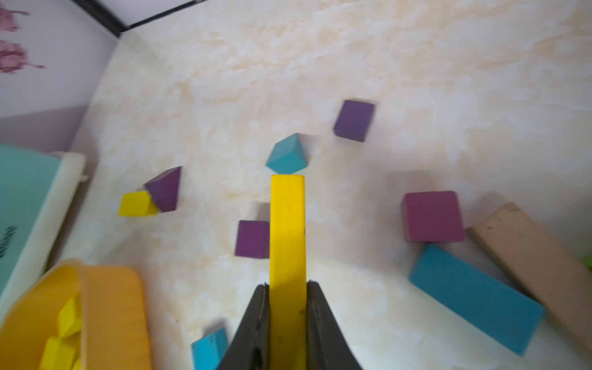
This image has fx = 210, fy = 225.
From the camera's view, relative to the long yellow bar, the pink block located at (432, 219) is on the right.
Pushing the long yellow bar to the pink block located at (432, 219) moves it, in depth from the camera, farther
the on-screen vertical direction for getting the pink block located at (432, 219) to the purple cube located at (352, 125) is up
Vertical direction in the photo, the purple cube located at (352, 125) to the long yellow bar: down.
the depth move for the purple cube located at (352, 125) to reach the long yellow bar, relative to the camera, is closer
